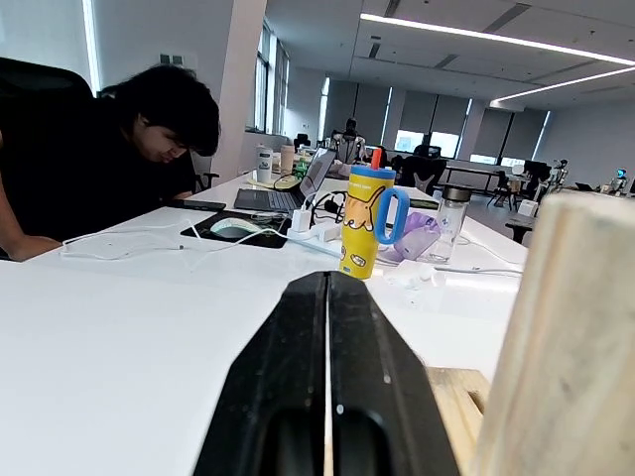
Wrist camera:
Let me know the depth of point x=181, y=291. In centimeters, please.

Roughly 45.7 cm from the viewpoint.

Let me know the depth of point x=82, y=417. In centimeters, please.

Roughly 24.8 cm from the viewpoint.

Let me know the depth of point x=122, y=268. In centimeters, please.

Roughly 50.2 cm from the viewpoint.

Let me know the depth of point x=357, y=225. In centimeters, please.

Roughly 55.3 cm from the viewpoint.

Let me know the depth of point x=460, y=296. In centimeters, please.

Roughly 57.2 cm from the viewpoint.

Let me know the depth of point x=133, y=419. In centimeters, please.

Roughly 25.3 cm from the viewpoint.

